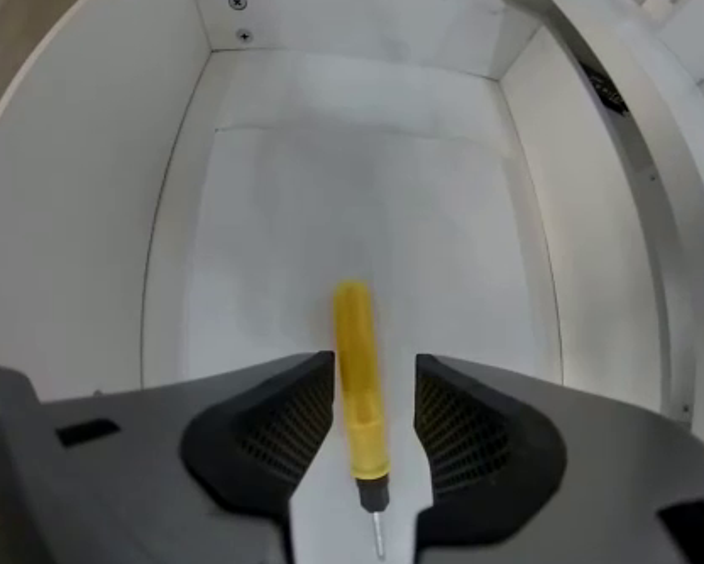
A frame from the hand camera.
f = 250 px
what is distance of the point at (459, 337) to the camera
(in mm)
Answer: 144 mm
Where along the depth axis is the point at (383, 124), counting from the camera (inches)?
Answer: 6.5 in
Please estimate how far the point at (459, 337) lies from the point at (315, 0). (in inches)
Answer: 10.5 in
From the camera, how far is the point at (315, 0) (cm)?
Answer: 12.5 cm
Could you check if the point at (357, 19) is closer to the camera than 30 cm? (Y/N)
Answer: Y
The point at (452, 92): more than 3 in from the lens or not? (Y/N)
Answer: Y
